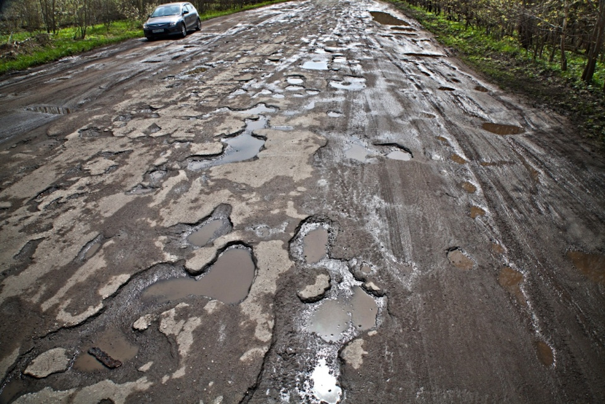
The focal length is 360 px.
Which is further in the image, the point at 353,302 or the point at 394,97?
the point at 394,97

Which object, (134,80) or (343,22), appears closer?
(134,80)

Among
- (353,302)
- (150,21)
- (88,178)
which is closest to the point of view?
(353,302)

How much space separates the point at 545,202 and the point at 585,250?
677mm

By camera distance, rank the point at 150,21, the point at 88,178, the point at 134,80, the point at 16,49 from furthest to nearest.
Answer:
1. the point at 150,21
2. the point at 16,49
3. the point at 134,80
4. the point at 88,178

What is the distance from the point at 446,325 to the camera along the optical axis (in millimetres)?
2318

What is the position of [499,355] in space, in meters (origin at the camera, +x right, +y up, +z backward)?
(1.17, -0.91, -2.14)

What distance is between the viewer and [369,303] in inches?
98.5

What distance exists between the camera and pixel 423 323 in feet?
7.65

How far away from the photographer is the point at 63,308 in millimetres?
2480

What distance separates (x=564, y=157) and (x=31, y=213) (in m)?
5.76

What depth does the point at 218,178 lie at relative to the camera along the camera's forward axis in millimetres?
3895

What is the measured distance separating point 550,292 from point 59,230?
397 centimetres

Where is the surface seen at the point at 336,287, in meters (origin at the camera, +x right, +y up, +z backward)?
(0.24, -0.62, -2.62)

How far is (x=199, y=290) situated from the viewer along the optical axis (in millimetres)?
2631

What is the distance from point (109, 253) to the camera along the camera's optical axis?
2.95 metres

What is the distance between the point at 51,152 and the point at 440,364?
16.0 feet

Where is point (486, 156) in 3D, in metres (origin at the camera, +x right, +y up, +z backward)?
(2.17, 0.54, -4.27)

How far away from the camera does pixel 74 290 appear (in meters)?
2.62

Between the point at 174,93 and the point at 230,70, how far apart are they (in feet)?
5.97

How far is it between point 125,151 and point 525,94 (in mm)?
6555

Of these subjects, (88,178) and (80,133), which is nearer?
(88,178)

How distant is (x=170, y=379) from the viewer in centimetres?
204
